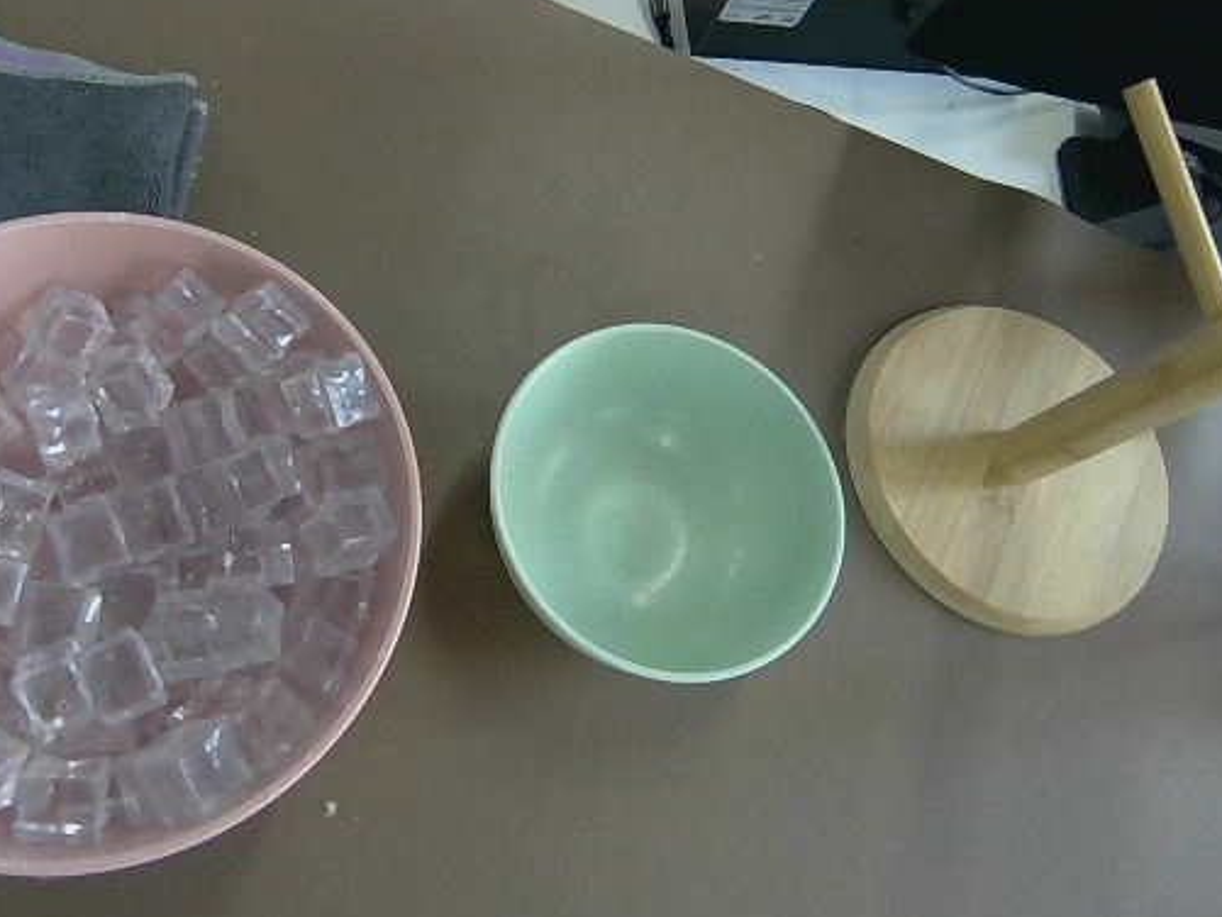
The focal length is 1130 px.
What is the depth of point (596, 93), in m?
0.54
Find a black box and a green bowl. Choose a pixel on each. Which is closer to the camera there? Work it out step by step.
Black box: at (752, 8), depth ≈ 65.8 cm
Green bowl: at (664, 484), depth ≈ 45.6 cm
Comparison: 45.6 < 65.8
Answer: green bowl
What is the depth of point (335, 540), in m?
0.36
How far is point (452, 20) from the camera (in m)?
0.55
